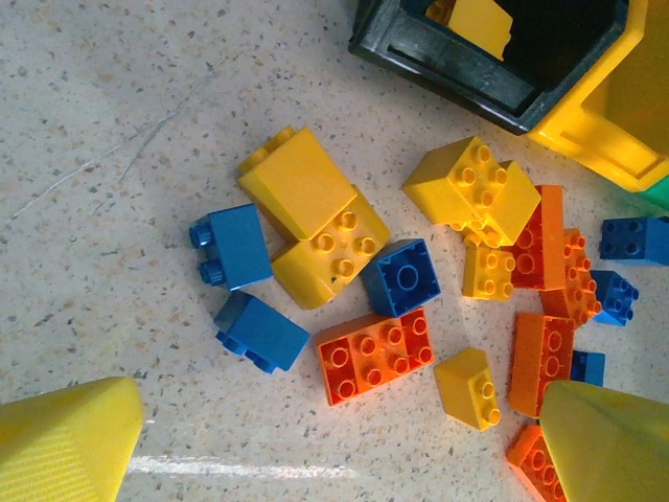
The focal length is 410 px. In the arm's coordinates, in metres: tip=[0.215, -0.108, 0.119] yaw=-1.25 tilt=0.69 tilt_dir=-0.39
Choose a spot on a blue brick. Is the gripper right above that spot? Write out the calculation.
Blue brick: pixel (254, 332)
Where the gripper would land: (247, 340)
Error right in the image ≈ 0.002 m
Error up in the image ≈ 0.003 m
Image right, in the arm's axes = (cos(yaw), sin(yaw)) = (cos(-1.25), sin(-1.25)) = (0.315, -0.949)
Image up, in the arm's axes = (-sin(yaw), cos(yaw)) = (0.949, 0.315)
Move = error right × image right + error up × image up = 0.002 × (0.315, -0.949) + 0.003 × (0.949, 0.315) = (0.003, -0.001) m
Goal = tip + move = (0.215, -0.108) + (0.003, -0.001) = (0.218, -0.109) m
Length of the move = √(0.003² + (-0.001)²) = 0.003 m
Lined up (within 0.02 m)? 0.003 < 0.02, so yes
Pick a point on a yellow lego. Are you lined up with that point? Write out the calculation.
Yellow lego: pixel (463, 377)
Where the gripper would land: (247, 340)
Error right in the image ≈ 0.121 m
Error up in the image ≈ -0.031 m
Image right, in the arm's axes = (cos(yaw), sin(yaw)) = (cos(-1.25), sin(-1.25)) = (0.315, -0.949)
Image up, in the arm's axes = (-sin(yaw), cos(yaw)) = (0.949, 0.315)
Move = error right × image right + error up × image up = 0.121 × (0.315, -0.949) + (-0.031) × (0.949, 0.315) = (0.009, -0.125) m
Goal = tip + move = (0.215, -0.108) + (0.009, -0.125) = (0.224, -0.233) m
Length of the move = √(0.009² + (-0.125)²) = 0.125 m
Lined up (within 0.02 m)? 0.125 ≥ 0.02, so no
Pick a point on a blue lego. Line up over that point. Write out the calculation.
Blue lego: pixel (400, 277)
Where the gripper would land: (247, 340)
Error right in the image ≈ 0.086 m
Error up in the image ≈ 0.023 m
Image right, in the arm's axes = (cos(yaw), sin(yaw)) = (cos(-1.25), sin(-1.25)) = (0.315, -0.949)
Image up, in the arm's axes = (-sin(yaw), cos(yaw)) = (0.949, 0.315)
Move = error right × image right + error up × image up = 0.086 × (0.315, -0.949) + 0.023 × (0.949, 0.315) = (0.049, -0.074) m
Goal = tip + move = (0.215, -0.108) + (0.049, -0.074) = (0.264, -0.182) m
Length of the move = √(0.049² + (-0.074)²) = 0.089 m
Lined up before the move (within 0.02 m)? 0.089 ≥ 0.02, so no
